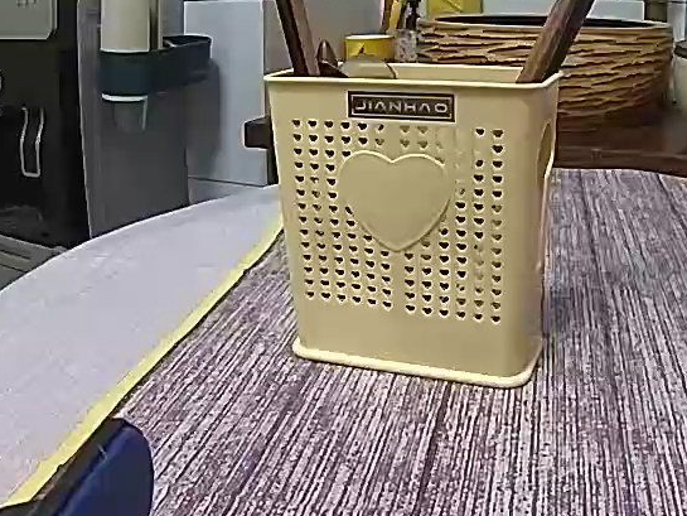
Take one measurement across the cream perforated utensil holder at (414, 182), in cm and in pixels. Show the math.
Actual size ≈ 13.5 cm
Edge pixels: (282, 213), (544, 228)
Apparent size = √((544 - 282)² + (228 - 213)²) = 262 px
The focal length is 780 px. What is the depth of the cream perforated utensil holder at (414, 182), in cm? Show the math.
Distance from the camera = focal length × actual size / apparent size = 780 × 13.5 / 262 = 40.2 cm
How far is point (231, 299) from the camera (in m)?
0.491
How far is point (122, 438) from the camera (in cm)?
9.7
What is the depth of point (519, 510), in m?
0.293
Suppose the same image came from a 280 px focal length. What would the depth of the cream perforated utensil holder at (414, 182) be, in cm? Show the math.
Distance from the camera = focal length × actual size / apparent size = 280 × 13.5 / 262 = 14.4 cm
